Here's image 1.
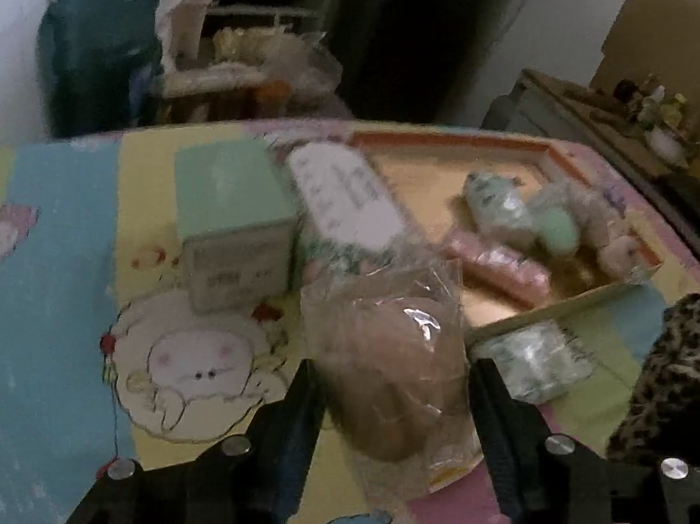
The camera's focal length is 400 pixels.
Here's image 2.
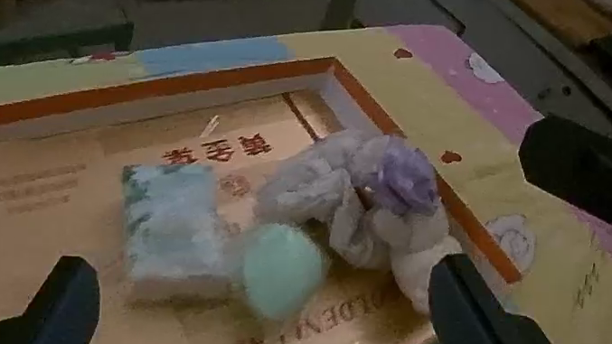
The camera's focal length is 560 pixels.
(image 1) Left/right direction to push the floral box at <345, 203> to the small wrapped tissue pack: right.
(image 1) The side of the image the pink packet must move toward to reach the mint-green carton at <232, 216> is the left.
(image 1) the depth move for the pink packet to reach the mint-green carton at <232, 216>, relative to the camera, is closer
